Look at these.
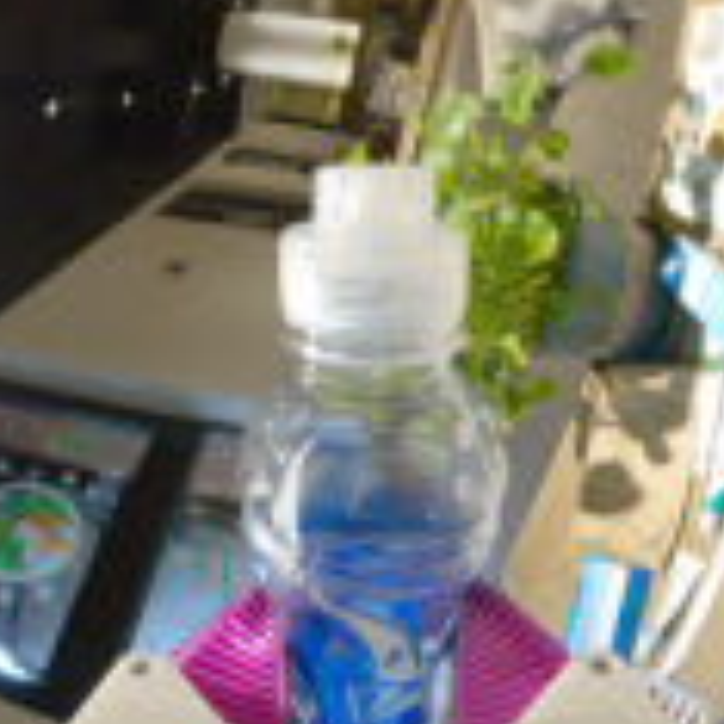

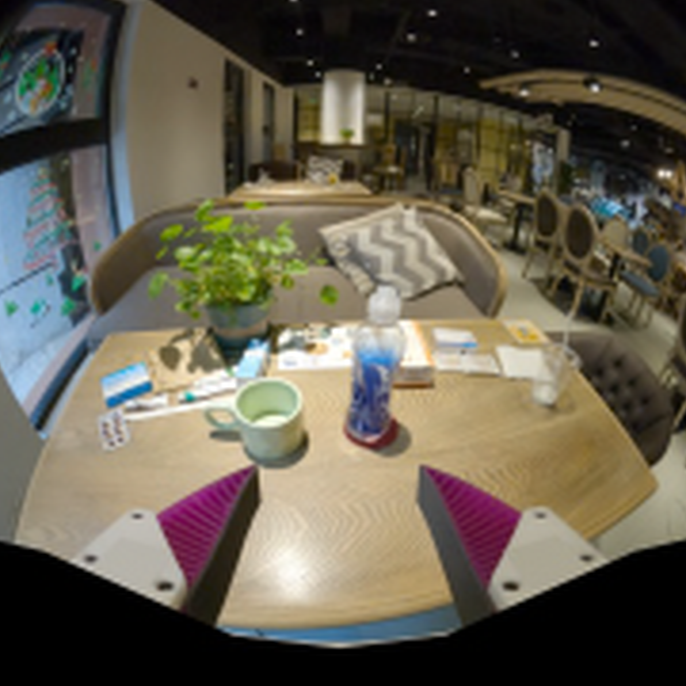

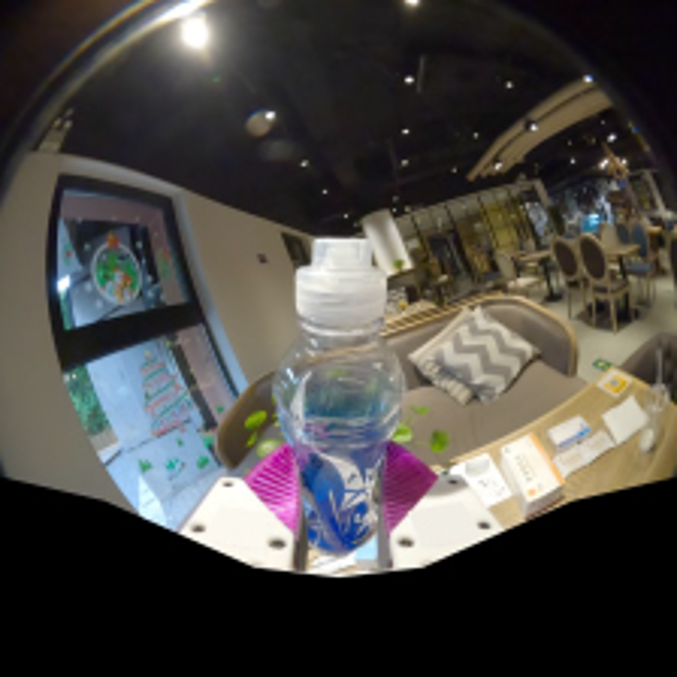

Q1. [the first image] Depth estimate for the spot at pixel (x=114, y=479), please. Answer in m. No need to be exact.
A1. Estimated at 1.5 m.

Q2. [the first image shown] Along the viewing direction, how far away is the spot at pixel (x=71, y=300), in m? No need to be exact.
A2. Estimated at 2.2 m.

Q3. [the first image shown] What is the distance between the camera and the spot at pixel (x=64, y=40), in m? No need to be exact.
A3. It's 2.6 m away.

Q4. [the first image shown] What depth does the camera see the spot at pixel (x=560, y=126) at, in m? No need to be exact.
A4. About 1.2 m from the camera.

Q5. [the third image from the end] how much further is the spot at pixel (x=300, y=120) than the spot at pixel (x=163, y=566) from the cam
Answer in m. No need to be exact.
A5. Close to 4.6 m.

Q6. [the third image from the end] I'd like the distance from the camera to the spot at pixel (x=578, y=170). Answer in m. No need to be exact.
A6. 1.1 m.

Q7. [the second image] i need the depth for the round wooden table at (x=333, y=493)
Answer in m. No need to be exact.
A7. The camera is 0.4 m from the round wooden table at (x=333, y=493).

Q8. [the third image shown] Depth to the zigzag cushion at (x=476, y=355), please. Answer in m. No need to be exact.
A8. Depth: 1.1 m.

